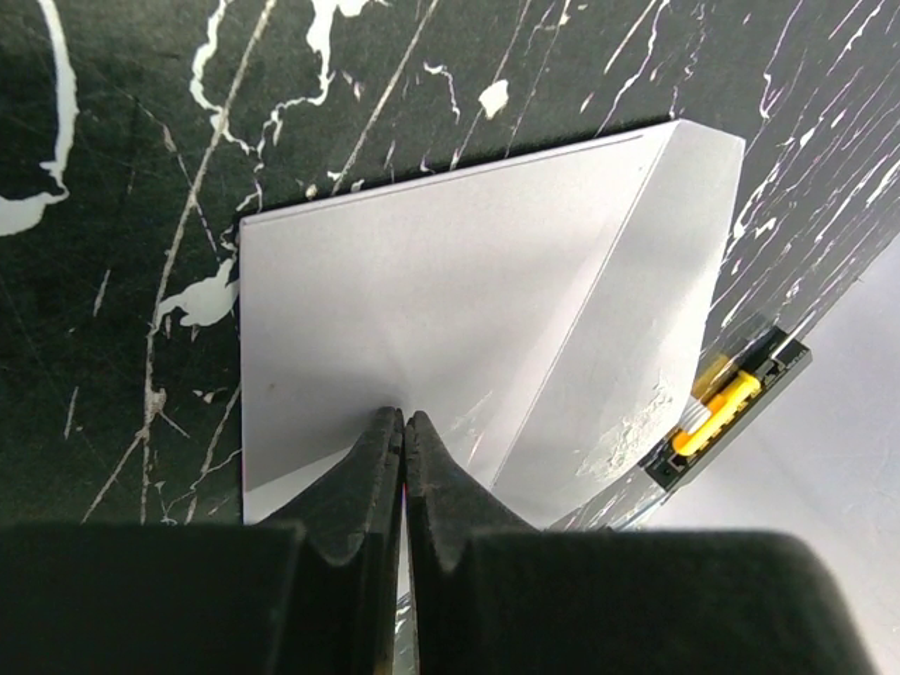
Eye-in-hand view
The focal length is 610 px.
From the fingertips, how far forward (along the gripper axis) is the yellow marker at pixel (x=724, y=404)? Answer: roughly 18.7 cm
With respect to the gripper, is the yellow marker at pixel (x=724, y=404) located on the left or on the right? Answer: right
